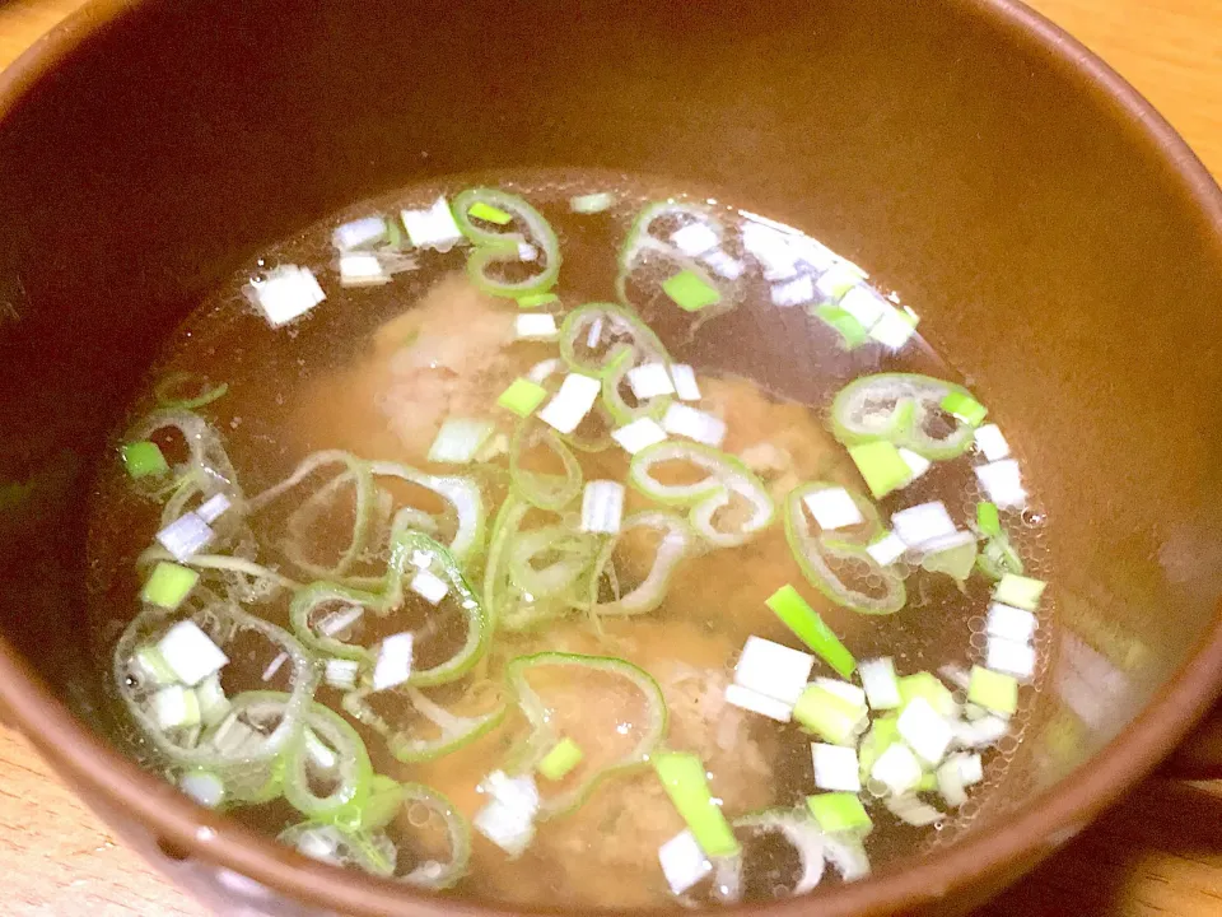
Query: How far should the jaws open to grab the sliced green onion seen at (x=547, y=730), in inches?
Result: Best guess: 0.6 inches.
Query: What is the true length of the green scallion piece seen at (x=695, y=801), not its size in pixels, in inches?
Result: It's 0.5 inches long.
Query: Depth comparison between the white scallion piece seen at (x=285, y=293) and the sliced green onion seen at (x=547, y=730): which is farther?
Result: Farther: the white scallion piece
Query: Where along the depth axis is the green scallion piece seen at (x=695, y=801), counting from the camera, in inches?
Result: I'd estimate 7.0 inches.
